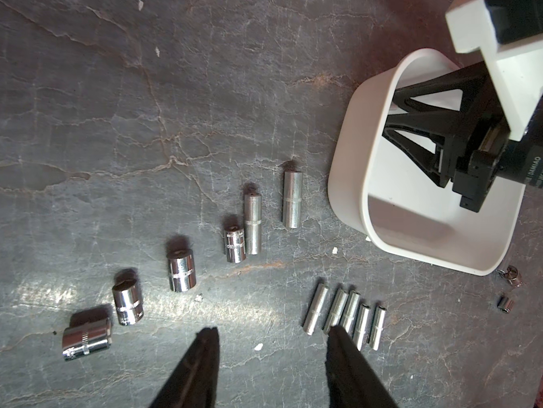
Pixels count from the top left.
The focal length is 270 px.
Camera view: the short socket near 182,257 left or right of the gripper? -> left
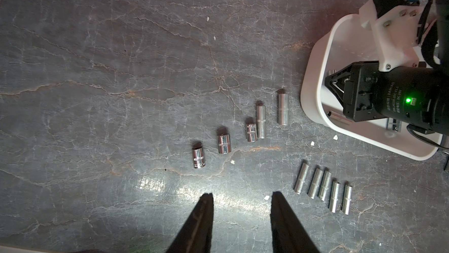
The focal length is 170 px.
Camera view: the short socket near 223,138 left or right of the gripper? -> left
